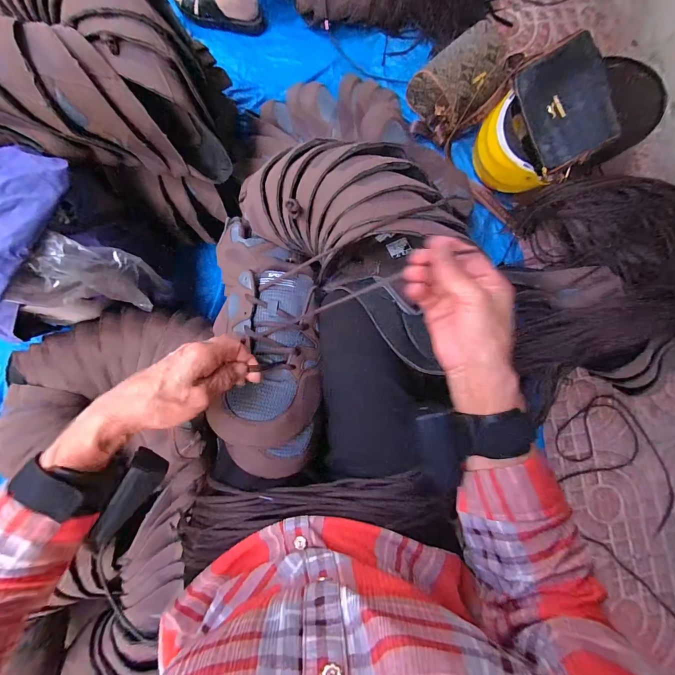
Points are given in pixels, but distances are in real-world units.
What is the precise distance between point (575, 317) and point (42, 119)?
3.068ft

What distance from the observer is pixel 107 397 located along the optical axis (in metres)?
0.26

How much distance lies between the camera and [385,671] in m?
0.18

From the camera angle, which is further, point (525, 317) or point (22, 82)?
point (525, 317)

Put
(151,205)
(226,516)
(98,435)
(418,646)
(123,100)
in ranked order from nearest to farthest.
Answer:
1. (418,646)
2. (98,435)
3. (226,516)
4. (123,100)
5. (151,205)

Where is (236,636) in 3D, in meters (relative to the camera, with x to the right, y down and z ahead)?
(-0.059, 0.176, 0.199)

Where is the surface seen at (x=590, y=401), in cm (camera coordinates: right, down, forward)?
(60.8, 15.5, 81.6)

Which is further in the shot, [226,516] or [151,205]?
[151,205]

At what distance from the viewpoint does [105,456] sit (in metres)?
0.25

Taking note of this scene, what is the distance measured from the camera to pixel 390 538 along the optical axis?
0.33 m

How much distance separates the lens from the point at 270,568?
30.9cm

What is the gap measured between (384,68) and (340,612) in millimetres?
1106

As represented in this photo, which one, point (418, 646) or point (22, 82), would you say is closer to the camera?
point (418, 646)

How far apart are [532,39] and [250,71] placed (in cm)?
76.0

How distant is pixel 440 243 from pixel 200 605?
39.8cm

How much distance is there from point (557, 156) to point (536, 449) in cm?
68.9

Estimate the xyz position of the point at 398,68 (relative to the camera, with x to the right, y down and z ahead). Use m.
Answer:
(0.160, -0.703, 0.888)

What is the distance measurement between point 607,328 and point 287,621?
0.74 metres

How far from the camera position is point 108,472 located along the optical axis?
0.26 metres

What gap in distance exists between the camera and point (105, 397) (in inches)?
10.04

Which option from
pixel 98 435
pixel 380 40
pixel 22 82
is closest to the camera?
pixel 98 435

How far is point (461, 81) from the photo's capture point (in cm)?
77.5

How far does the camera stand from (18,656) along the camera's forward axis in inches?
21.04
